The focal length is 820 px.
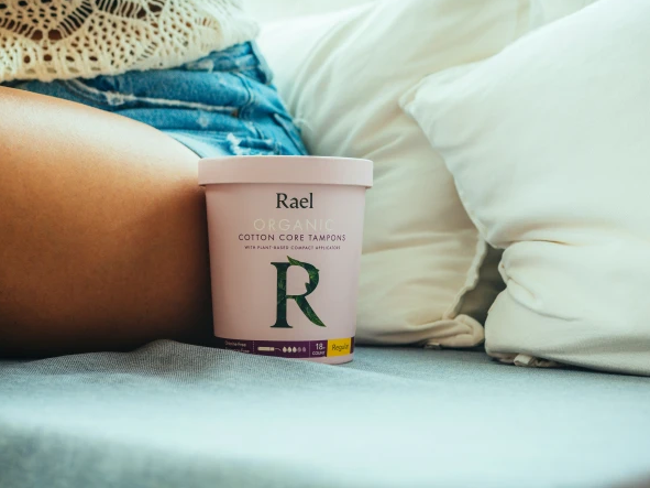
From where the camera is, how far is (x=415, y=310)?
812 millimetres

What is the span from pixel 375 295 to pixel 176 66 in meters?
0.31

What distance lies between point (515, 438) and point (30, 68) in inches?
23.0

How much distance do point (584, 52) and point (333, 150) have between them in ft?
1.10

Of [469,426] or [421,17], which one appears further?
[421,17]

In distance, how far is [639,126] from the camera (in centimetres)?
66

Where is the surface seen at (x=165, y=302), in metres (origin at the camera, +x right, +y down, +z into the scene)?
(-0.14, 0.05, 0.70)

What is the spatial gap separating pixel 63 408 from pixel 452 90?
1.66 ft

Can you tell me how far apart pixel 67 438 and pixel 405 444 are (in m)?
0.17

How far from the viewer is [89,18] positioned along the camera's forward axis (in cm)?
79

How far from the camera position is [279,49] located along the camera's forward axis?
1.14 m

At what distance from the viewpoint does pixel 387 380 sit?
0.58 meters

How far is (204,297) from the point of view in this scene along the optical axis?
73 centimetres

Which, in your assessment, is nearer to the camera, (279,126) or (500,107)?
(500,107)

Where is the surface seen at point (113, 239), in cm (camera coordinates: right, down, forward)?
(-17, 0, 66)

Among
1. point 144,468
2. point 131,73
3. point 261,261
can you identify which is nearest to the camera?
point 144,468

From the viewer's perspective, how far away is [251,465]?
1.20ft

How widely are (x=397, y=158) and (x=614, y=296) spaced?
32 cm

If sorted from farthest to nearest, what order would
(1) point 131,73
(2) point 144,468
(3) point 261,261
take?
1. (1) point 131,73
2. (3) point 261,261
3. (2) point 144,468

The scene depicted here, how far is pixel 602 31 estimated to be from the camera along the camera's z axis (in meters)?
0.71

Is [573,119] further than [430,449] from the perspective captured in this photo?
Yes

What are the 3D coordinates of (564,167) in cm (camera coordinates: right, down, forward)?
(20, -6, 70)

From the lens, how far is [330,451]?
38 cm
